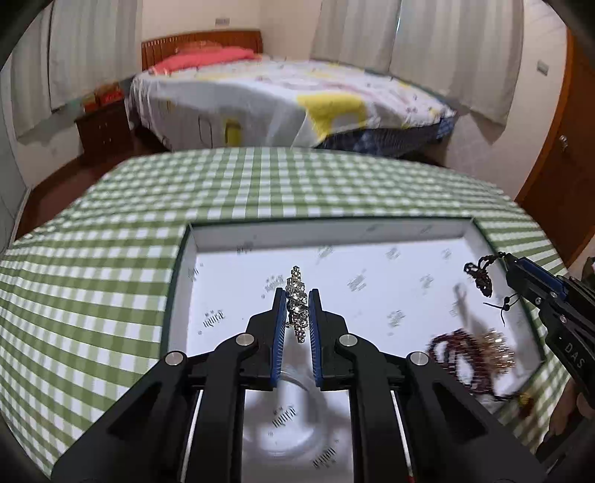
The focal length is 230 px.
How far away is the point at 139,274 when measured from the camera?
18.2 cm

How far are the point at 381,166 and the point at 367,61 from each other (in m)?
1.565

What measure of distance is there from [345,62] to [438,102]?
839 mm

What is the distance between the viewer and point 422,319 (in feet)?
0.573

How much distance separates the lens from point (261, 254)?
0.211 m

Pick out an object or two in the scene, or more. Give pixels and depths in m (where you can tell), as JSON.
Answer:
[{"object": "pendant", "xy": [482, 277]}, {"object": "tray", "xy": [208, 238], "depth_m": 0.199}, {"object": "counter", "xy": [112, 230], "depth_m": 0.215}]

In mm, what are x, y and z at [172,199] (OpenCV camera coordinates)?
(-171, -55, 277)

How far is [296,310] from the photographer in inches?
4.71

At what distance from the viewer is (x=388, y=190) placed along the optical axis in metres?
0.333

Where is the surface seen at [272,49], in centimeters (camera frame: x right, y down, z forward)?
(-28.8, -212.0, 188.8)

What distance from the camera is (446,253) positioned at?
23.1cm

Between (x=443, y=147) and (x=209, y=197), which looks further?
(x=443, y=147)

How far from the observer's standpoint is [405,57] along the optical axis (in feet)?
3.640

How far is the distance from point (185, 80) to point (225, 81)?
36.0 centimetres

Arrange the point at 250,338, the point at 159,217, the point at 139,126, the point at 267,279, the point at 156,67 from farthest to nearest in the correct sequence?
the point at 139,126, the point at 156,67, the point at 159,217, the point at 267,279, the point at 250,338

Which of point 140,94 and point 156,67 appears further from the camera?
point 156,67

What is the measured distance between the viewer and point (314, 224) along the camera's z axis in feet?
0.680

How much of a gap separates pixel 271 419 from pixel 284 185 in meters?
0.281
